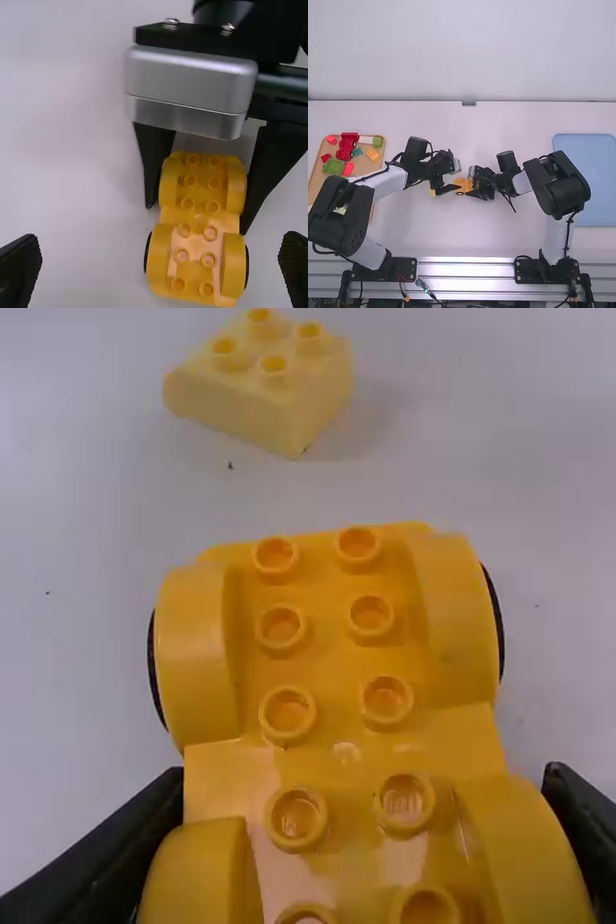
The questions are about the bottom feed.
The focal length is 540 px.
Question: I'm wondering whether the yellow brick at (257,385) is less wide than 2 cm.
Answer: No.

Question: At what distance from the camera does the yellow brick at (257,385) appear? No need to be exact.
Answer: 14 cm.

